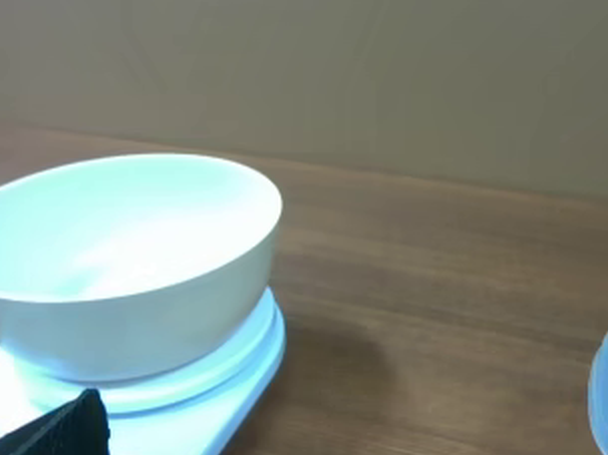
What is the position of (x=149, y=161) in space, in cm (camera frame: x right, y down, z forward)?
(-9.5, -4.3, 43.6)

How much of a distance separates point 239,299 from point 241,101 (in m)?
0.394

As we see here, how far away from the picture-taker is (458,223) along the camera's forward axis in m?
0.555

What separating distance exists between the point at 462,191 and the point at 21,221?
0.375 m

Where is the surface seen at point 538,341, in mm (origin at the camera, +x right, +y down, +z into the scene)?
(151, 74, 405)

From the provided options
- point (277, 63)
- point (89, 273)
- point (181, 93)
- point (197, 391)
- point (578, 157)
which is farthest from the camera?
point (181, 93)

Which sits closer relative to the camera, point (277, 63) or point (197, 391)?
point (197, 391)

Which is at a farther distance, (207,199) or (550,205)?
(550,205)

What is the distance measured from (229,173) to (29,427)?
1.099 ft

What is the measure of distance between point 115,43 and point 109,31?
0.013 m

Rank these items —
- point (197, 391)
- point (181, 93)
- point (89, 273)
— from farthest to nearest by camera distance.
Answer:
point (181, 93)
point (89, 273)
point (197, 391)

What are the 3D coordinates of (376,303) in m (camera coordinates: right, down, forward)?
(0.052, 0.053, 0.458)

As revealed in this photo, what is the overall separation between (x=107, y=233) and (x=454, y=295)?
23.4cm

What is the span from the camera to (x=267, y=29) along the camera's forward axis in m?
0.646

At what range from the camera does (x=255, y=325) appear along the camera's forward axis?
1.228ft

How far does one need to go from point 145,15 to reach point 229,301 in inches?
18.18

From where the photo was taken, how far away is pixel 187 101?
72.6 centimetres

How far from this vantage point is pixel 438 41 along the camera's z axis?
1.898 ft

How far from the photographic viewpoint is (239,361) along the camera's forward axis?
36.0cm

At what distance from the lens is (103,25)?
725 mm

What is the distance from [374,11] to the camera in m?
0.592

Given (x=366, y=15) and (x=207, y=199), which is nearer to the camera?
(x=207, y=199)

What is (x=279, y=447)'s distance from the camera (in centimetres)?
34.9
